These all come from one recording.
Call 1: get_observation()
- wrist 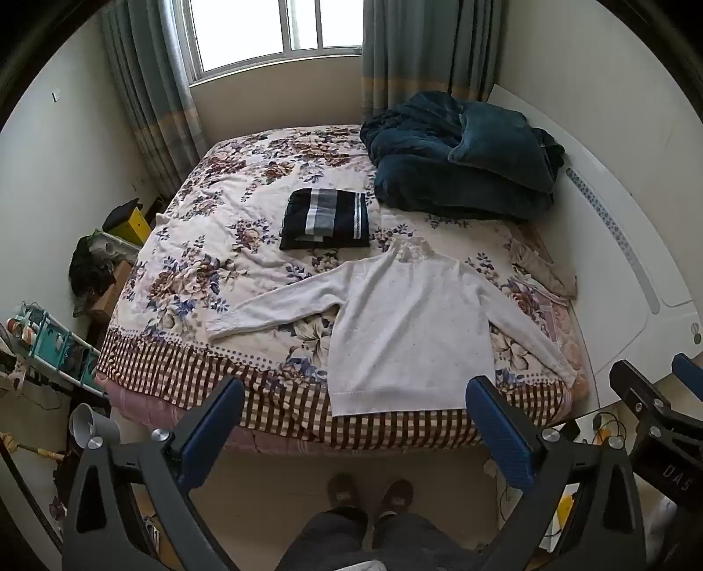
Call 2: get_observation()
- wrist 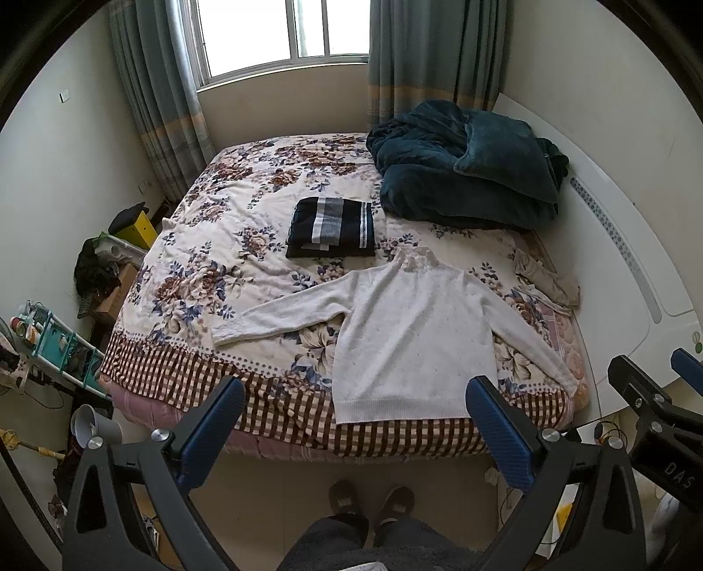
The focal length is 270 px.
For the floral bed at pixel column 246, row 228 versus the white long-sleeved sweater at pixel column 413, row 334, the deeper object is the floral bed.
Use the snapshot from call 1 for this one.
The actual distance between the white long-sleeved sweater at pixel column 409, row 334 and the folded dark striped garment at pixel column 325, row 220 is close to 42.0 cm.
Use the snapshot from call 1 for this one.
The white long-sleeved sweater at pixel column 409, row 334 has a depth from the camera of 65.4 cm.
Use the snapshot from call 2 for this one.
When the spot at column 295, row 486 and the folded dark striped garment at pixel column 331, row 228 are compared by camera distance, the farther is the spot at column 295, row 486.
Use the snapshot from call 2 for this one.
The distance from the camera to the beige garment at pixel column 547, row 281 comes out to 73.3 cm.
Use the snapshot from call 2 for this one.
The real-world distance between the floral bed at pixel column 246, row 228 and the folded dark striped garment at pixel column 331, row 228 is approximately 35.5 cm.
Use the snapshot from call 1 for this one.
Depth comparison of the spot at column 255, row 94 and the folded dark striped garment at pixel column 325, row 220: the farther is the spot at column 255, row 94.
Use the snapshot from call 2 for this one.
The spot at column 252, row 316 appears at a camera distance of 70.9 cm.
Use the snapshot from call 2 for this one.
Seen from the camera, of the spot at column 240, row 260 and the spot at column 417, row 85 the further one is the spot at column 417, row 85.
